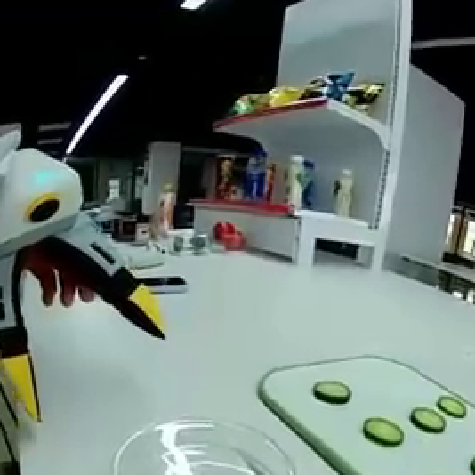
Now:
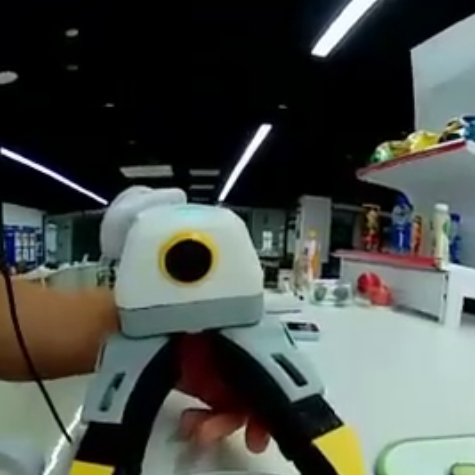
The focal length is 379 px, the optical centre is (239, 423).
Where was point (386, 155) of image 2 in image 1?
[246, 108]
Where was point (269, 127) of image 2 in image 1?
[125, 77]
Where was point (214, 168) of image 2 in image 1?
[64, 121]
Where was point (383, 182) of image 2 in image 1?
[239, 132]
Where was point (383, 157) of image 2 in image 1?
[242, 110]
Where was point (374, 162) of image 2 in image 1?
[232, 115]
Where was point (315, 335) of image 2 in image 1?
[183, 287]
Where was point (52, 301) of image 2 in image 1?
moved
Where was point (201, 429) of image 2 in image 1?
moved
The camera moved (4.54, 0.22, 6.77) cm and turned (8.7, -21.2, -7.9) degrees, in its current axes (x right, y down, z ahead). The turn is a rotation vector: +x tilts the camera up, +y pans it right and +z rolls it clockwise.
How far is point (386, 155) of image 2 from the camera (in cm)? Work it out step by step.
Same point in image 1: (246, 108)
Lens distortion: too large to triangulate
Depth by eye: about 109.1 cm
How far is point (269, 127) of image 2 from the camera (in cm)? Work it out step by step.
Same point in image 1: (125, 77)
Lens distortion: too large to triangulate
Depth by eye: about 355.1 cm
